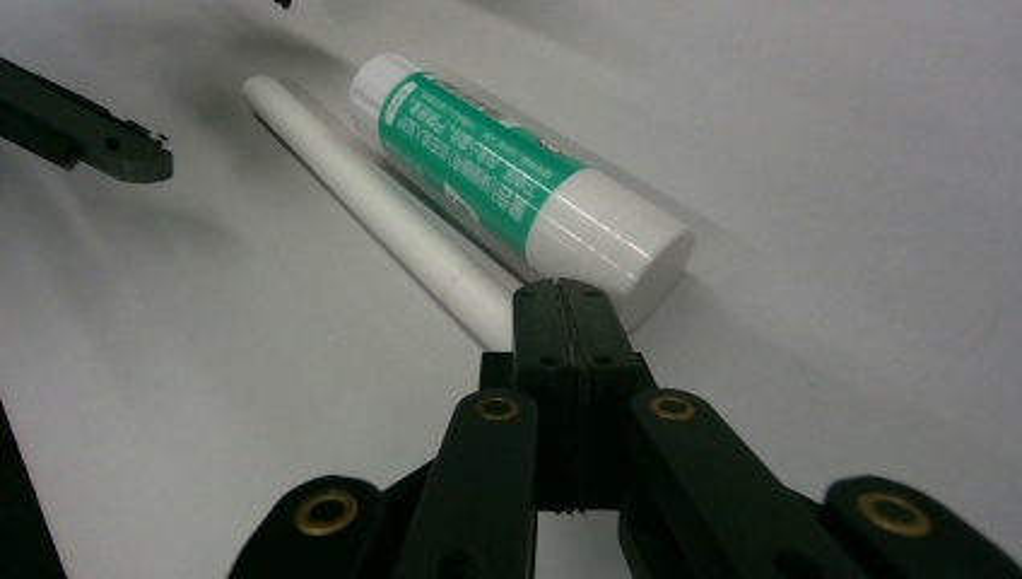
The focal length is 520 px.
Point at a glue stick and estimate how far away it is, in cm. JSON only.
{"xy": [591, 235], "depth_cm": 10.3}
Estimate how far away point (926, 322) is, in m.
0.102
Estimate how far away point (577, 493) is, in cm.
7.5
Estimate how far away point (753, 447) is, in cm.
10.2
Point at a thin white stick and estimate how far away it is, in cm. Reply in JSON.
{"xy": [451, 276], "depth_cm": 12.3}
